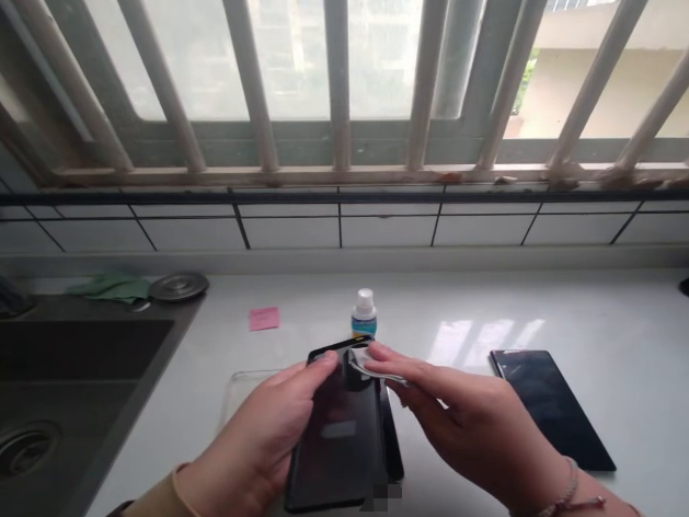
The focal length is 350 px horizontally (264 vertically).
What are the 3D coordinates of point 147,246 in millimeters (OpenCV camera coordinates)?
(-317, -25, 575)

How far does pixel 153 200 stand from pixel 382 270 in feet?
1.264

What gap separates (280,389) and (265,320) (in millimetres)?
231

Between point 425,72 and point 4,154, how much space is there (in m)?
0.532

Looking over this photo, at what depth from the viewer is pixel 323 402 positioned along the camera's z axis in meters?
0.297

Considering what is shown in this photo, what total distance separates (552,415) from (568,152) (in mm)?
434

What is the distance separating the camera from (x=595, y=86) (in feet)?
1.356

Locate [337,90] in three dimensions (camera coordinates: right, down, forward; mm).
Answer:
(-7, -261, 416)

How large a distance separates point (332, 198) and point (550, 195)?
0.317 m

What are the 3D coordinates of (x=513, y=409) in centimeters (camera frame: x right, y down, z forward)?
(11.7, 13.9, 23.6)

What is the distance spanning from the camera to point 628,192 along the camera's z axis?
503mm

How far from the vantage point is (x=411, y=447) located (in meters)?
0.330

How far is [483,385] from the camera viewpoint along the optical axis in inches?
9.69

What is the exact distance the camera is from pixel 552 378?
38.7 cm

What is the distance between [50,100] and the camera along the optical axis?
0.485m

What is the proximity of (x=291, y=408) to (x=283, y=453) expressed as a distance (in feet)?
0.125

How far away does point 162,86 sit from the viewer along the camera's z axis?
41.1 centimetres

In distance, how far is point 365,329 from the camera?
451 mm
